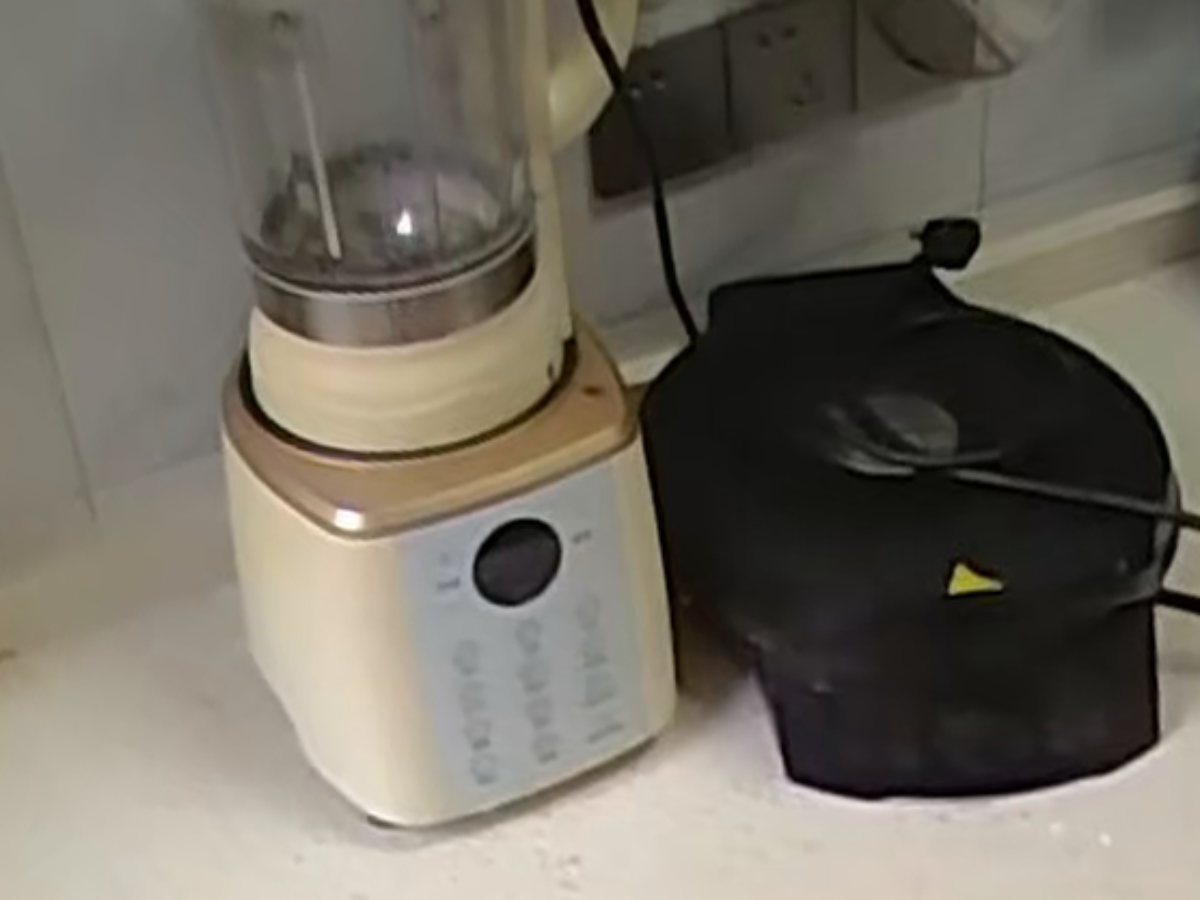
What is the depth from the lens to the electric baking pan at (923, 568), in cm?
90.3
